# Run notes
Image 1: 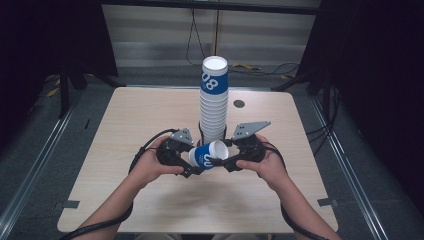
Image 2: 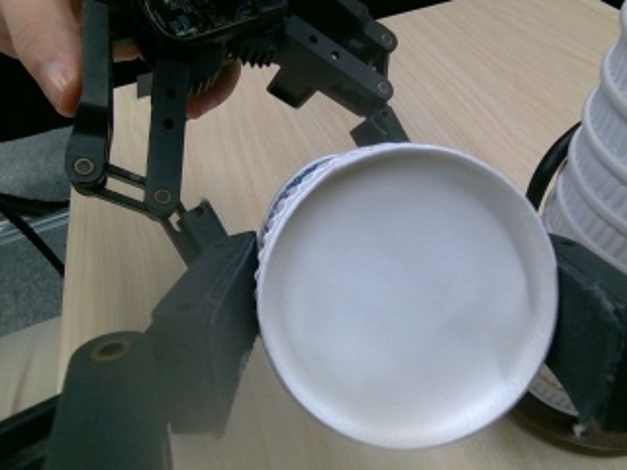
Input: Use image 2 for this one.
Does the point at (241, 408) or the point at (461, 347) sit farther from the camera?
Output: The point at (241, 408) is more distant.
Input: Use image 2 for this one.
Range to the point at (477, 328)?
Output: It's roughly 85mm from the lens.
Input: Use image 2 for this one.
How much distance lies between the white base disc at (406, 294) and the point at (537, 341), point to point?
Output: Looks like 29mm.
